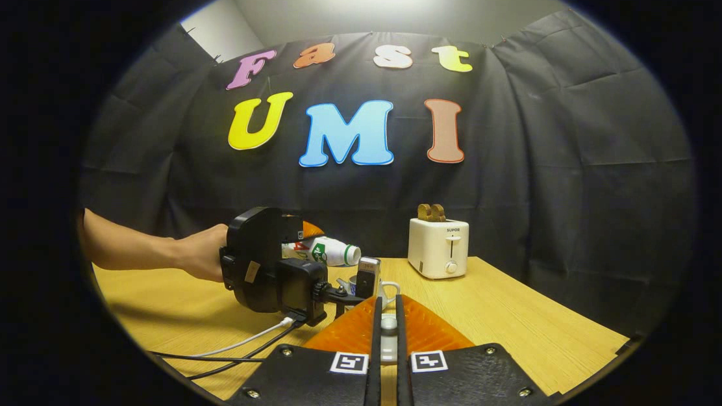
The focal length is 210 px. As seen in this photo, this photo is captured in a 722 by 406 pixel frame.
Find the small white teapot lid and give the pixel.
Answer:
(389, 340)

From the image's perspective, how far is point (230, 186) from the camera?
2.538 ft

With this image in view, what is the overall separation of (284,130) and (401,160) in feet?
1.630

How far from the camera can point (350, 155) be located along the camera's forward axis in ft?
2.400

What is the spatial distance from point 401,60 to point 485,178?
748 millimetres

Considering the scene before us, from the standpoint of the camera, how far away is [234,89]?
2.753 ft

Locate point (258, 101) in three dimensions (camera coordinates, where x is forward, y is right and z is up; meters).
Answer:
(0.800, -0.514, 0.558)

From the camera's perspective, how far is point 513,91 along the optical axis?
1.853 feet

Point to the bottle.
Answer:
[337, 253]

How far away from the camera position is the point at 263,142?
75.7 centimetres

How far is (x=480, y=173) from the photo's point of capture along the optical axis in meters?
0.666

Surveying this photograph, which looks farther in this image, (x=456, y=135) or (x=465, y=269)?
(x=456, y=135)

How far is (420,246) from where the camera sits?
1.681 ft

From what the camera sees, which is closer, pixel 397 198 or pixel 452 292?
pixel 452 292

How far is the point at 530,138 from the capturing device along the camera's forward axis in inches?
19.89

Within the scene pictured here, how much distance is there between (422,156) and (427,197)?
6.67 inches

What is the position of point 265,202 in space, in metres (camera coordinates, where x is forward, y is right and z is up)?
(0.767, -0.385, 0.005)

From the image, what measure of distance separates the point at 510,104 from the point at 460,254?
0.713 m

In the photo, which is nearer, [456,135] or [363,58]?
[456,135]
